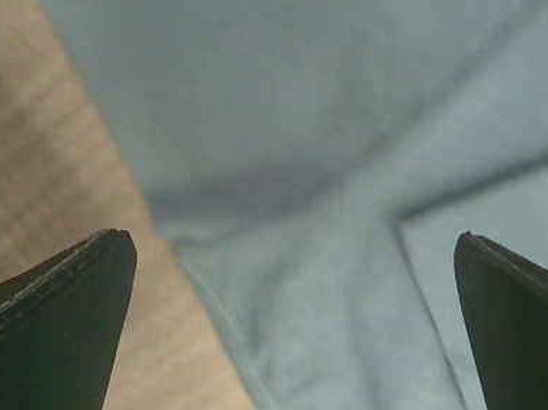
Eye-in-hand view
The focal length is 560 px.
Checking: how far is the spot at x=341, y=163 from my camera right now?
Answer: approximately 211 mm
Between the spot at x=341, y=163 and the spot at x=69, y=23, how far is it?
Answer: approximately 110 mm
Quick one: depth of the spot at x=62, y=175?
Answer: approximately 219 mm
